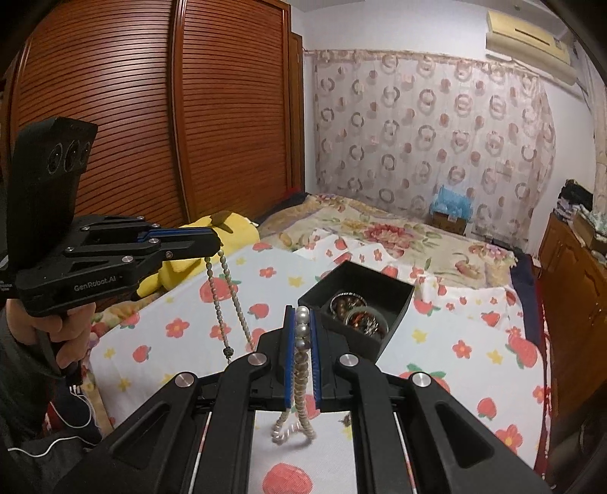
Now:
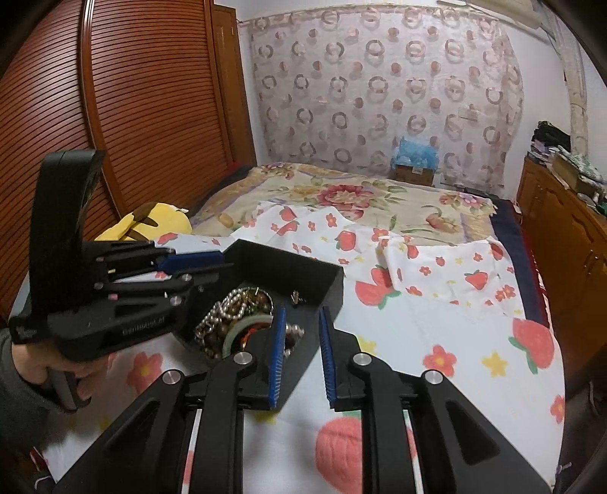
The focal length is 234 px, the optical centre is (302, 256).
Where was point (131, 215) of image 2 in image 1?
[208, 218]
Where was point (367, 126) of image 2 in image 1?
[412, 171]
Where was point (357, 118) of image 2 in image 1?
[404, 162]
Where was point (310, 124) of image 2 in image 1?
[360, 161]
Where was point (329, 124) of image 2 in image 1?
[377, 164]
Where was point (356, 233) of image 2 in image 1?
[398, 268]
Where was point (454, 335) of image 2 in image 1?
[471, 337]
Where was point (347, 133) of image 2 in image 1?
[393, 175]
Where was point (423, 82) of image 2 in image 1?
[467, 135]
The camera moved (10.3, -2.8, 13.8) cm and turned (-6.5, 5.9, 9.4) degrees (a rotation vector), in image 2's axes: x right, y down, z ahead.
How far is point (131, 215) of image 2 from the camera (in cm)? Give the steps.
Same point in image 1: (208, 218)
Lens distortion: too large to triangulate
Depth ≈ 57.6 cm
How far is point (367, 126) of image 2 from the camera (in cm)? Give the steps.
Same point in image 1: (412, 171)
Lens distortion: too large to triangulate
Depth ≈ 165.0 cm
